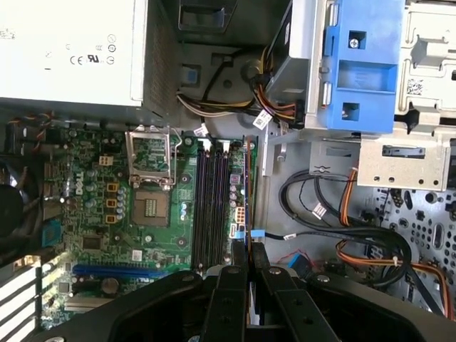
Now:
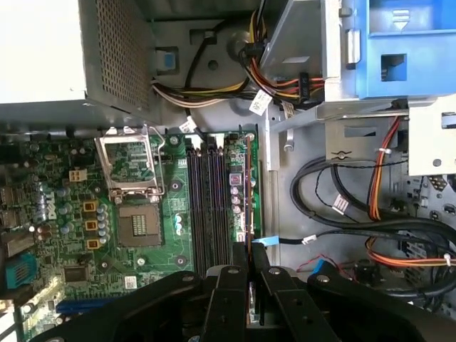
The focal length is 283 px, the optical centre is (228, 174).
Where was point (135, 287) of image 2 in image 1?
[140, 260]
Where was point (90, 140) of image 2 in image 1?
[120, 133]
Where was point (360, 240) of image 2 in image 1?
[332, 241]
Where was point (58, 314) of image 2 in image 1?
[73, 274]
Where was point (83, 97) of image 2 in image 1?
[139, 105]
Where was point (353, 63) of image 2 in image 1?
[325, 104]
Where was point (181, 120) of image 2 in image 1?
[196, 126]
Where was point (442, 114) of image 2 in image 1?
[383, 146]
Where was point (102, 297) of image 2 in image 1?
[112, 265]
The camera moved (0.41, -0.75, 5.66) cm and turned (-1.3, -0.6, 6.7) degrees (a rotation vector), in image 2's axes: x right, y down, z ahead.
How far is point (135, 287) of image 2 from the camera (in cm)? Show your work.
Same point in image 1: (140, 260)
Lens distortion: small
Without the rotation = (140, 260) rotated by (1.3, 0.6, -6.7) degrees = (154, 262)
Disparity in y = 262 − 287 = -25 px
Pixels from centre = 262 − 174 = 88 px
Depth = (focal length × move down − pixels from centre × move ahead) ÷ disparity = (283 × (-0.75) − 88 × 5.66) ÷ (-25) = (-212.25 − 498.08) ÷ (-25) = -710.33 ÷ (-25) = 28.4 cm
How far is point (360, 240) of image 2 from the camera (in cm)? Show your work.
Same point in image 1: (332, 241)
Lens distortion: small
Without the rotation = (332, 241) rotated by (1.3, 0.6, -6.7) degrees = (342, 222)
Disparity in x = 342 − 360 = -18 px
Pixels from centre = 342 − 228 = 114 px
Depth = (focal length × move right − pixels from centre × move ahead) ÷ disparity = (283 × 0.41 − 114 × 5.66) ÷ (-18) = (116.03 − 645.24) ÷ (-18) = -529.21 ÷ (-18) = 29.4 cm
